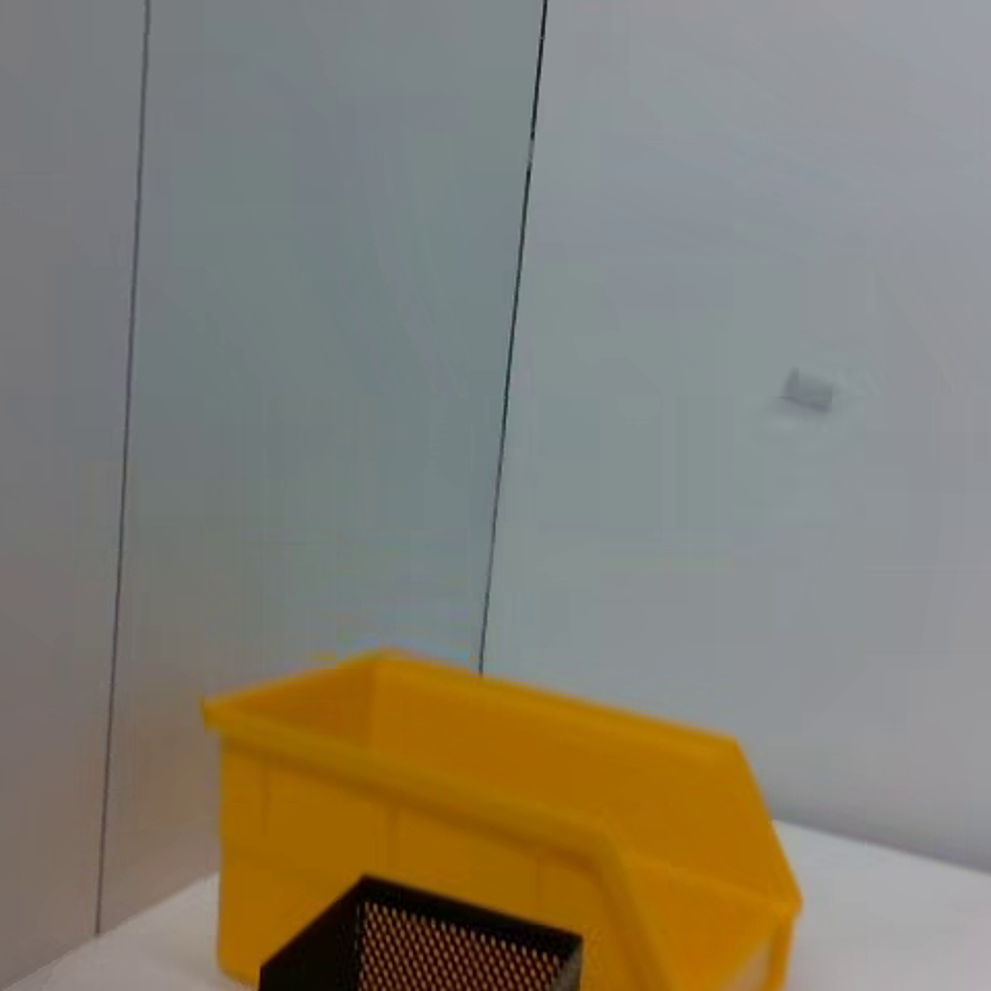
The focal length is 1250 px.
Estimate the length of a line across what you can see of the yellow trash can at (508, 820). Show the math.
Physical size ≈ 23.2 cm
Edge pixels: (221, 815), (771, 825)
Size in pixels = √((771 - 221)² + (825 - 815)²) = 550 px
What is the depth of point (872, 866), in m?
0.74
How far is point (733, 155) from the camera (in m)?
0.81
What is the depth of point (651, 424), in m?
0.85
